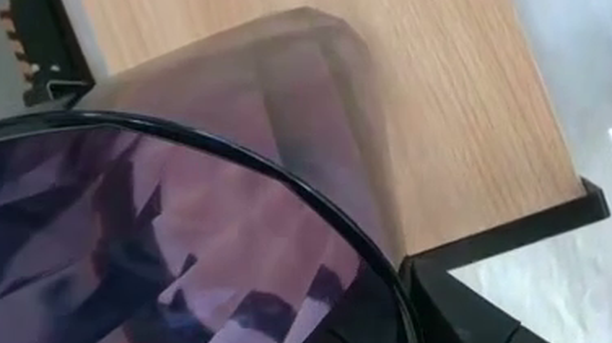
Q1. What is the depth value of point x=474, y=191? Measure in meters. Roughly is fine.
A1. 0.21

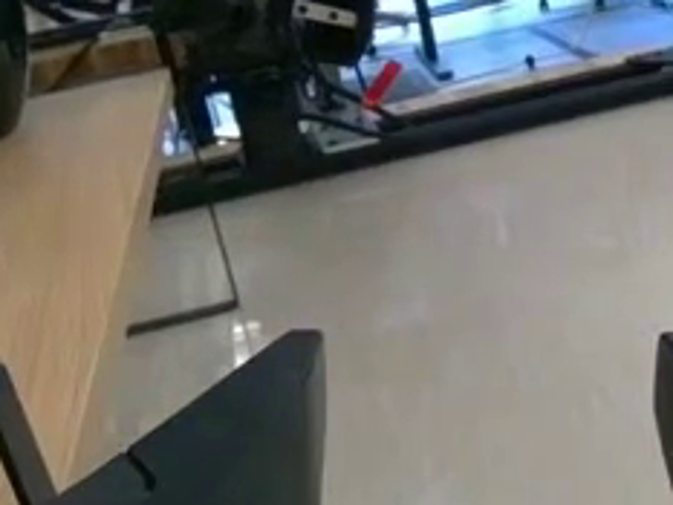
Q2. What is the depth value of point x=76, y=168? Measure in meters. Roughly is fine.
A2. 0.37

